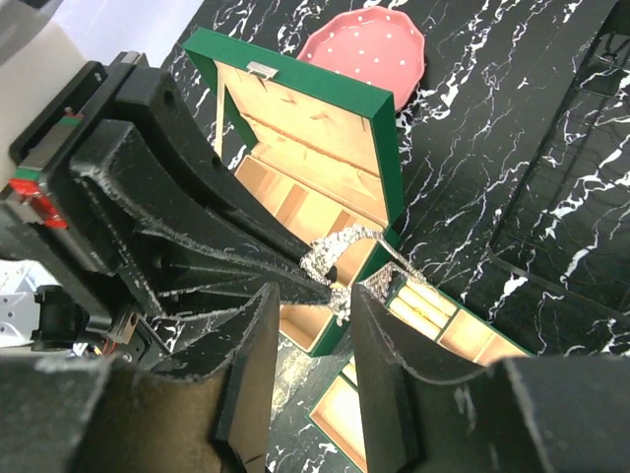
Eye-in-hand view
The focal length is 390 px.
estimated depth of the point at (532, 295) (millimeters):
412
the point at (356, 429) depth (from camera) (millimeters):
446
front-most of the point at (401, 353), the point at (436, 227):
point at (401, 353)
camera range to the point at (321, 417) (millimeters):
462
